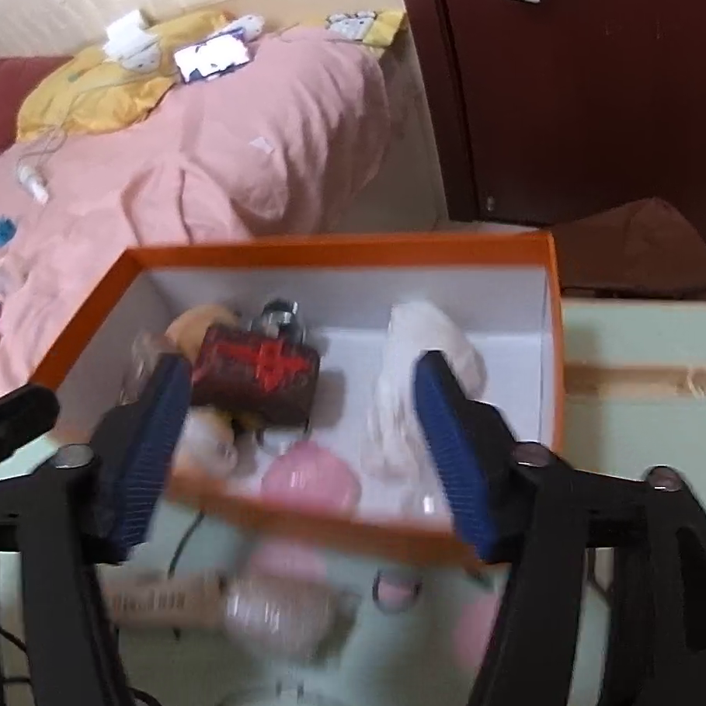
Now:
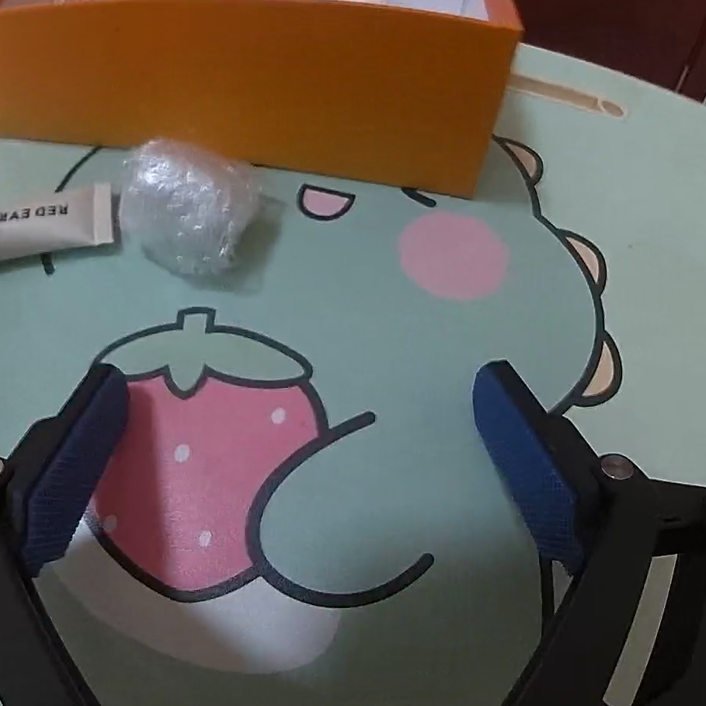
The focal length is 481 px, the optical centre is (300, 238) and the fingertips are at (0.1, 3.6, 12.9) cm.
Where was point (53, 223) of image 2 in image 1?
[174, 613]
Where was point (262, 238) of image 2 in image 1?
[339, 632]
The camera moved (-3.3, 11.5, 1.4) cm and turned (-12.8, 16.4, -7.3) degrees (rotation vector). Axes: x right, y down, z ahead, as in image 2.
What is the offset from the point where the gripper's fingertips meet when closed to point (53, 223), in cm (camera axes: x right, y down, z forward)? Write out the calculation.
Match in image 1: (174, 613)
Lens distortion: too large to triangulate
Estimated depth ≈ 14.2 cm
Right of the camera ≈ -8.1 cm
Down from the camera ≈ -0.5 cm
From the fingertips = (right, down, depth) − fingertips = (-8.1, -0.5, 14.2) − (0.1, 3.6, 12.9) = (-8.2, -4.1, 1.3) cm
Between the fingers? no
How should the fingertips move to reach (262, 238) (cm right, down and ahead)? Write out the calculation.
Match in image 1: (339, 632)
Lens distortion: too large to triangulate
Estimated depth ≈ 15.3 cm
Right of the camera = (x − centre x) × depth / focal length = (262 − 300) × 15.3 / 481 = -1.2 cm
Down from the camera = (y − centre y) × depth / focal length = (238 − 238) × 15.3 / 481 = 0.0 cm
From the fingertips = (right, down, depth) − fingertips = (-1.2, 0.0, 15.3) − (0.1, 3.6, 12.9) = (-1.3, -3.6, 2.4) cm
Between the fingers? no
